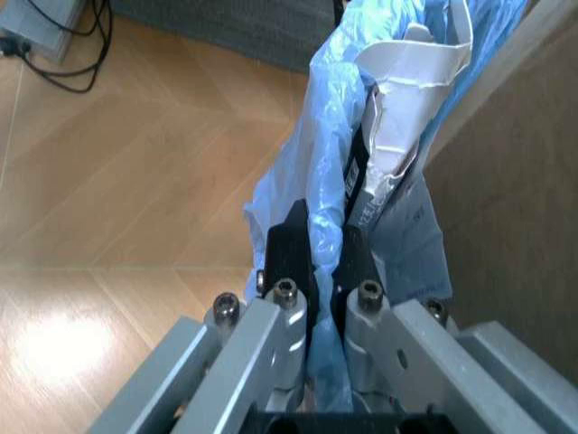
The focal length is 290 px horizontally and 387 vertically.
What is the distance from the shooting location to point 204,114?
1.001 metres

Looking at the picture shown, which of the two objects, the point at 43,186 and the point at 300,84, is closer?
the point at 43,186

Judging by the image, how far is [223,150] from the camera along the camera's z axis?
99.6 cm

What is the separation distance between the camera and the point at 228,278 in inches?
35.58

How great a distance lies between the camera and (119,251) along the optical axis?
2.634ft

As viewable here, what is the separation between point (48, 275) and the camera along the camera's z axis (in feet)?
2.393

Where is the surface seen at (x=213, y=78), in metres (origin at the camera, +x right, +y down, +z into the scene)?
(-0.265, -0.373, 1.049)

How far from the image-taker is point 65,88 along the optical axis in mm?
847

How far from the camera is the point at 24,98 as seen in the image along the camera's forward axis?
2.630 feet

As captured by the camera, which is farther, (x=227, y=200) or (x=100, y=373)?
(x=227, y=200)

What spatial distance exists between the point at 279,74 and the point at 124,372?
92.2 centimetres

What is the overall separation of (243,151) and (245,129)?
2.63 inches

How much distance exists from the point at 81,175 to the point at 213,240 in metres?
0.385

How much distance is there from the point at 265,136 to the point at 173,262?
467 millimetres

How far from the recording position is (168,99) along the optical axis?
0.964 m

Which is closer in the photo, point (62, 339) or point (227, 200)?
point (62, 339)

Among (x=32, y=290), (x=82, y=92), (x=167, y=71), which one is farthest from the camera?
(x=167, y=71)

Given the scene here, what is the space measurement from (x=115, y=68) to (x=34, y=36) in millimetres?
194

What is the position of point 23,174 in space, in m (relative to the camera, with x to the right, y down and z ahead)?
(-0.689, -0.083, 0.759)

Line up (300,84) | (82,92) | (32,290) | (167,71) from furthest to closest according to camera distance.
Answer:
(300,84), (167,71), (82,92), (32,290)

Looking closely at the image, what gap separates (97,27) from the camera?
3.039ft

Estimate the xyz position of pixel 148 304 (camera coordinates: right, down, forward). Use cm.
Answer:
(-38.1, 17.8, 80.0)

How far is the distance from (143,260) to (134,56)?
0.511 metres
